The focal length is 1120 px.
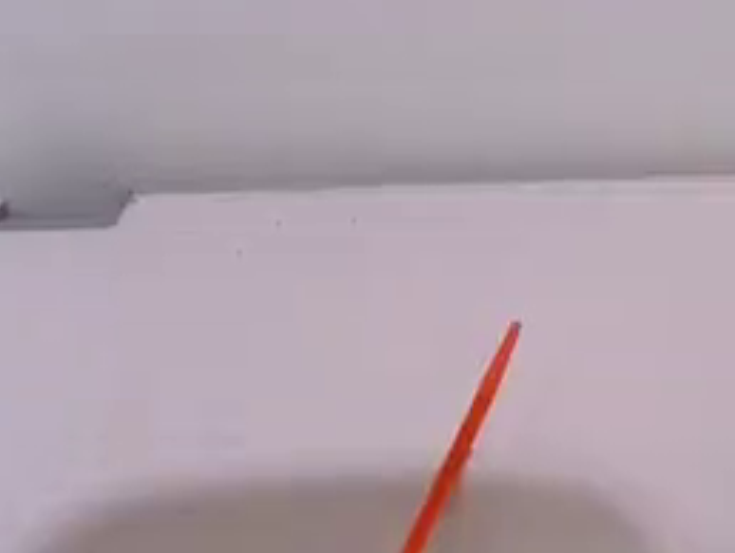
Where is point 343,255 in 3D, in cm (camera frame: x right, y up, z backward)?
(-1.0, 1.0, -52.9)

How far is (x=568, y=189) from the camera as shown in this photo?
55.8 centimetres

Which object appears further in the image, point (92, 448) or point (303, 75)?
point (303, 75)

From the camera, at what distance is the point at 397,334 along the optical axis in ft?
1.544

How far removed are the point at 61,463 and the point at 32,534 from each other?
0.298 ft

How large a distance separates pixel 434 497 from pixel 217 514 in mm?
67

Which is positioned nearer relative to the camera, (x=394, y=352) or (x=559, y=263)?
(x=394, y=352)

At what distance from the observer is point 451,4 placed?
21.53 inches

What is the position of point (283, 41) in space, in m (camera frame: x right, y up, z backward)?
(-0.039, 0.115, -0.569)

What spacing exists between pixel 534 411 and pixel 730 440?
0.244 feet

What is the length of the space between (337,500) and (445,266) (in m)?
0.182

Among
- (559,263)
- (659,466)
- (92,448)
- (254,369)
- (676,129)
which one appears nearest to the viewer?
(659,466)

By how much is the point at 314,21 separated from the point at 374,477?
28.4cm

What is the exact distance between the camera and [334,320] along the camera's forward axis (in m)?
0.486

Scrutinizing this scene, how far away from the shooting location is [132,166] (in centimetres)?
61.7

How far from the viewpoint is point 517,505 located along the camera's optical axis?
0.342 m

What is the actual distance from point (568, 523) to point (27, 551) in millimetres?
156

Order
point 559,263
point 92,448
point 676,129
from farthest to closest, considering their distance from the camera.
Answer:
point 676,129 → point 559,263 → point 92,448

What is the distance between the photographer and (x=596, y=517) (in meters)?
0.328

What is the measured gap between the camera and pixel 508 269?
503mm

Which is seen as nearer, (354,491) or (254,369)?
(354,491)

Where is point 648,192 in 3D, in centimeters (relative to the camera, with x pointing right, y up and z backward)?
(14.0, 4.2, -54.7)

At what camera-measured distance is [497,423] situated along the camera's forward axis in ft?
1.366
